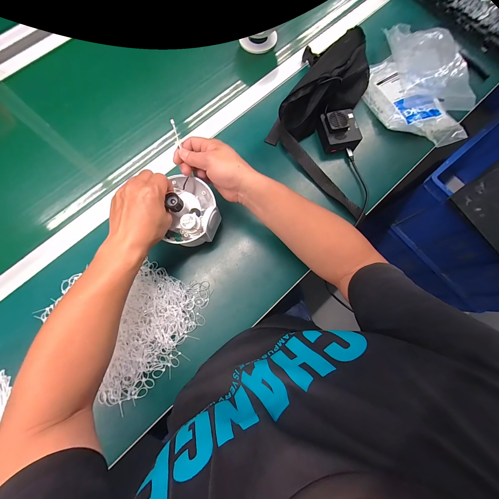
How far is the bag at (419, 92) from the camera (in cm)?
51.0
